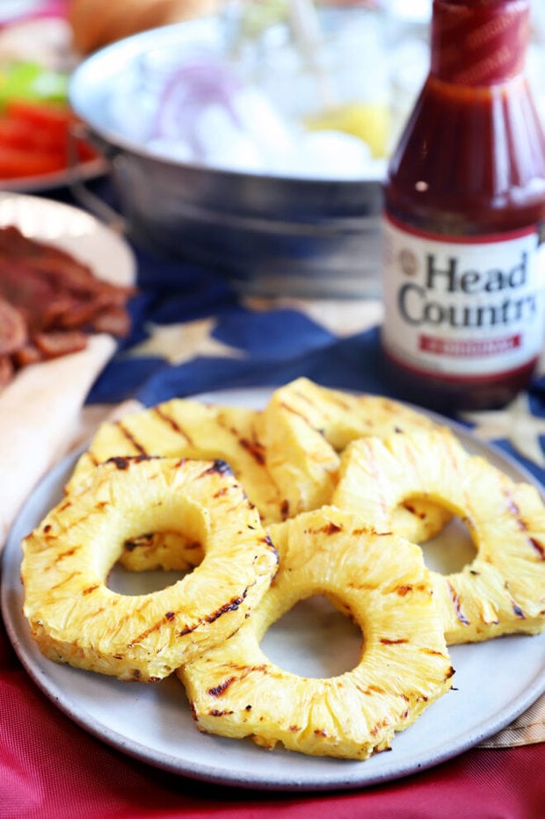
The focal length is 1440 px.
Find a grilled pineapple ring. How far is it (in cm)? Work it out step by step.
Position in the image: (343, 697)
Endpoints: (240, 736), (419, 549)
Span in pixels = √((419 - 240)² + (736 - 549)²) = 259 px
Real span ≈ 8.3 cm
Distance = focal length · real span / span in pixels = 1440 · 8.3 / 259 = 46.1 cm
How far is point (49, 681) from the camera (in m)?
0.479
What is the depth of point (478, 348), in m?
0.616
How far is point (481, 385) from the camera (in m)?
0.629
